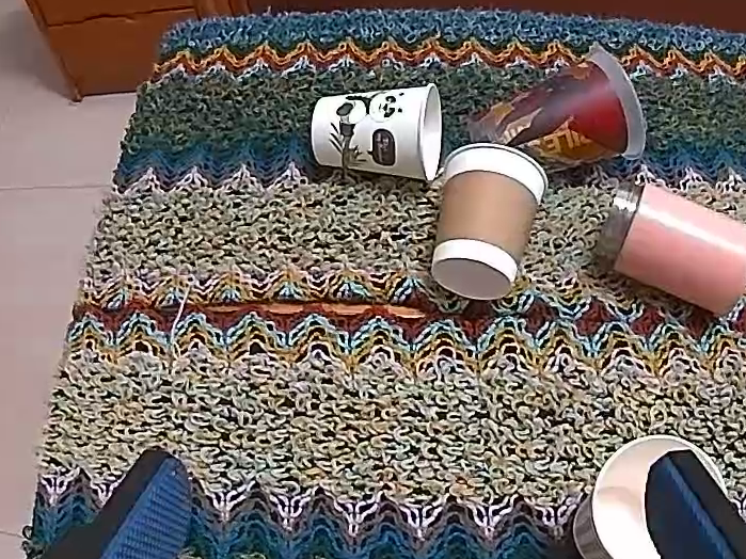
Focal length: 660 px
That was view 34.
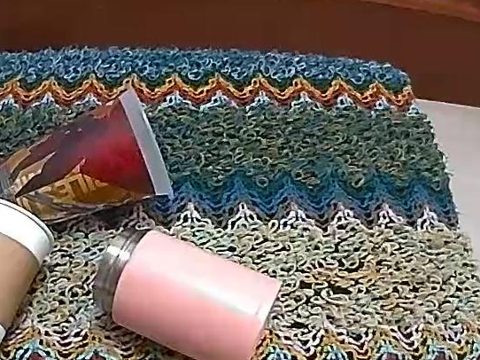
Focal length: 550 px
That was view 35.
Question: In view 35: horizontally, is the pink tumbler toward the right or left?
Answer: Left.

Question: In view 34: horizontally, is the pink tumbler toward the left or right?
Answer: Right.

